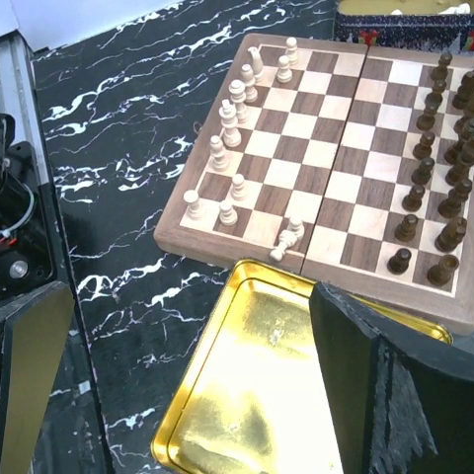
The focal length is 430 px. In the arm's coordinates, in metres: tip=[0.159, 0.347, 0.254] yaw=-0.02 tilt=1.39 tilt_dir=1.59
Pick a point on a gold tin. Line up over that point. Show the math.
Gold tin: pixel (246, 424)
Going straight down, the gripper lands at: (253, 400)
Offset right in the picture ≈ -0.007 m
Offset up in the picture ≈ -0.018 m
Picture right, in the arm's axes = (cos(yaw), sin(yaw)) = (cos(-0.02), sin(-0.02)) = (1.000, -0.020)
Picture up, in the arm's axes = (-sin(yaw), cos(yaw)) = (0.020, 1.000)
Move = offset right * picture right + offset up * picture up = -0.007 * (1.000, -0.020) + (-0.018) * (0.020, 1.000) = (-0.007, -0.018) m
New position = tip + move = (0.159, 0.347) + (-0.007, -0.018) = (0.152, 0.329) m
Length of the move = sqrt((-0.007)^2 + (-0.018)^2) = 0.019 m
Lined up to begin with (within 0.02 m)? 0.019 < 0.02, so yes
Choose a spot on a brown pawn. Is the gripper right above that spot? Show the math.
Brown pawn: pixel (441, 272)
Going straight down, the gripper lands at: (253, 400)
Offset right in the picture ≈ 0.153 m
Offset up in the picture ≈ 0.079 m
Picture right, in the arm's axes = (cos(yaw), sin(yaw)) = (cos(-0.02), sin(-0.02)) = (1.000, -0.020)
Picture up, in the arm's axes = (-sin(yaw), cos(yaw)) = (0.020, 1.000)
Move = offset right * picture right + offset up * picture up = 0.153 * (1.000, -0.020) + 0.079 * (0.020, 1.000) = (0.155, 0.076) m
New position = tip + move = (0.159, 0.347) + (0.155, 0.076) = (0.314, 0.423) m
Length of the move = sqrt(0.155^2 + 0.076^2) = 0.173 m
Lined up (within 0.02 m)? 0.173 >= 0.02, so no
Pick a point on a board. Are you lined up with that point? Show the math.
Board: pixel (322, 158)
Going straight down, the gripper lands at: (253, 400)
Offset right in the picture ≈ 0.083 m
Offset up in the picture ≈ 0.215 m
Picture right, in the arm's axes = (cos(yaw), sin(yaw)) = (cos(-0.02), sin(-0.02)) = (1.000, -0.020)
Picture up, in the arm's axes = (-sin(yaw), cos(yaw)) = (0.020, 1.000)
Move = offset right * picture right + offset up * picture up = 0.083 * (1.000, -0.020) + 0.215 * (0.020, 1.000) = (0.087, 0.213) m
New position = tip + move = (0.159, 0.347) + (0.087, 0.213) = (0.246, 0.560) m
Length of the move = sqrt(0.087^2 + 0.213^2) = 0.230 m
Lined up (within 0.02 m)? 0.230 >= 0.02, so no
